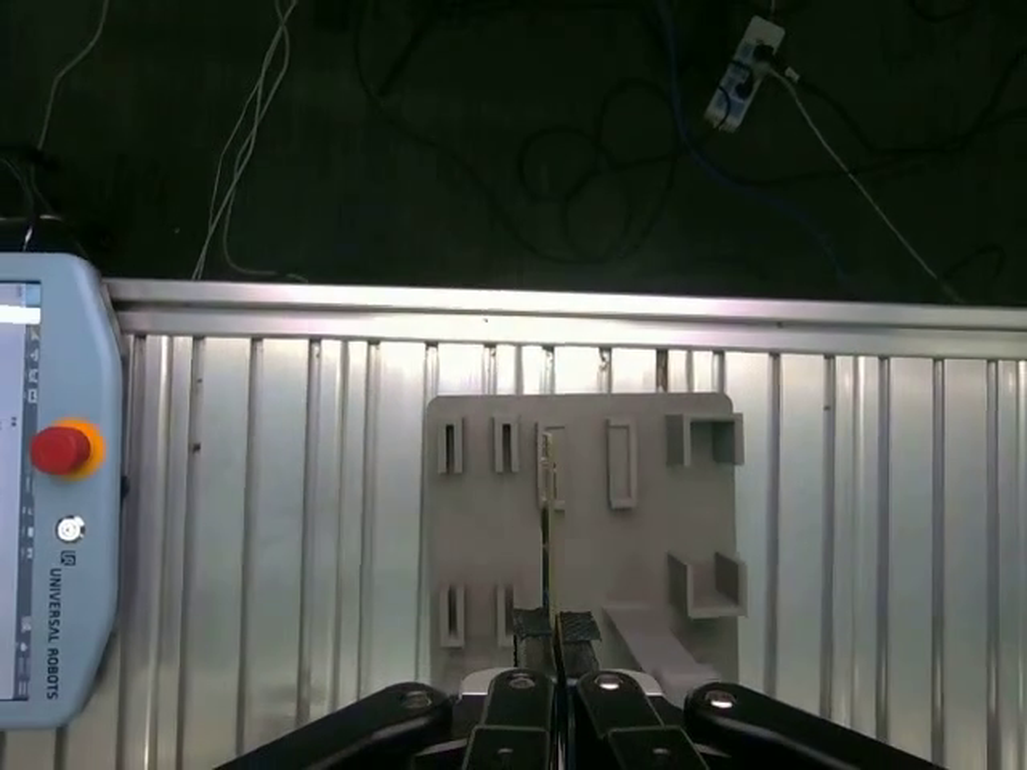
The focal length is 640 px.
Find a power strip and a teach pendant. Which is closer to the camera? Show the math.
Power strip: at (742, 89), depth ≈ 128.9 cm
Teach pendant: at (56, 514), depth ≈ 39.1 cm
Comparison: 39.1 < 128.9
Answer: teach pendant
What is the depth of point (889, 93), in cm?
132.0
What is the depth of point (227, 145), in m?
1.27
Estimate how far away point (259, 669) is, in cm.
42.5
